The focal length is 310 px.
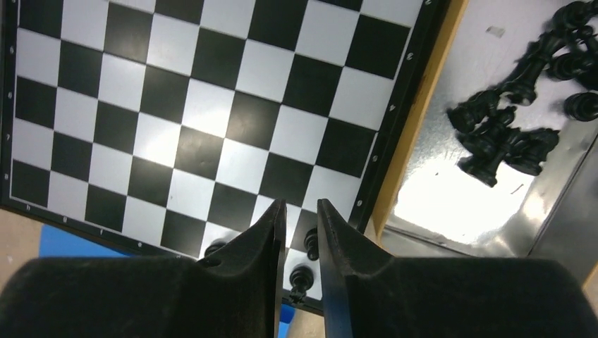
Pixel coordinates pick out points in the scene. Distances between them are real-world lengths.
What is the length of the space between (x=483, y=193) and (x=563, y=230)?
0.190ft

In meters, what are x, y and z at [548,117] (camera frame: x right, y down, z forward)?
(0.153, -0.035, 0.190)

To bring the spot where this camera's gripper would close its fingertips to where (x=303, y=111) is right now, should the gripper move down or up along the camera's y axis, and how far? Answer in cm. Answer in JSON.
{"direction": "up", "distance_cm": 5.5}

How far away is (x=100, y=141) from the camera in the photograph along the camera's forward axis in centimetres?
21.7

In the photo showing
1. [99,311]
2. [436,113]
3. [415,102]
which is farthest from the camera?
[436,113]

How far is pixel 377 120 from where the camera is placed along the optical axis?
19.1cm

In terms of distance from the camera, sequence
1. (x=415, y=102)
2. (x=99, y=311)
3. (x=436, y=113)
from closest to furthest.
(x=99, y=311)
(x=415, y=102)
(x=436, y=113)

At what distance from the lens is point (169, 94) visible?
0.20 m

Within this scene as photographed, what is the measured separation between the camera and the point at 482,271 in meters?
0.03

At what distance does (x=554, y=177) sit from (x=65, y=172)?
34.2 cm

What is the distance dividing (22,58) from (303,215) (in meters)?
0.22

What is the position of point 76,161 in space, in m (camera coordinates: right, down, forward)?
(-0.168, -0.009, 0.223)

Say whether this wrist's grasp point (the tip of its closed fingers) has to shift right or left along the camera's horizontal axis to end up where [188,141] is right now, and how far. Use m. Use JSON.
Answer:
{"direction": "left", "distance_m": 0.078}

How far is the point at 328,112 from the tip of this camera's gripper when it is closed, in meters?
0.07

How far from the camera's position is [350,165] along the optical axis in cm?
19.9

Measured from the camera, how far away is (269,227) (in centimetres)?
10.3

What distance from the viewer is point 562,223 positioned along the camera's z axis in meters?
0.20

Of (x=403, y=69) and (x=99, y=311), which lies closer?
(x=99, y=311)

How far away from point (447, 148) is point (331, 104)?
3.25 inches

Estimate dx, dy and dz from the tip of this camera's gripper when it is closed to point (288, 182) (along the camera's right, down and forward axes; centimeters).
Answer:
(-0.9, -1.0, 5.7)

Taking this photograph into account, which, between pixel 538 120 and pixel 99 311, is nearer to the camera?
pixel 99 311

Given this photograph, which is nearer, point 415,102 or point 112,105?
point 415,102

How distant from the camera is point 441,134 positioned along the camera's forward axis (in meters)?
0.20

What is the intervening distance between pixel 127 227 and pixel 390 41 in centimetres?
22.5

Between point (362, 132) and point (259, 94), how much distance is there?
0.07 m

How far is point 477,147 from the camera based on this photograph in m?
0.19

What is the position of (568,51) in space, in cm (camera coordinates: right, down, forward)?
(15.7, -7.3, 18.0)
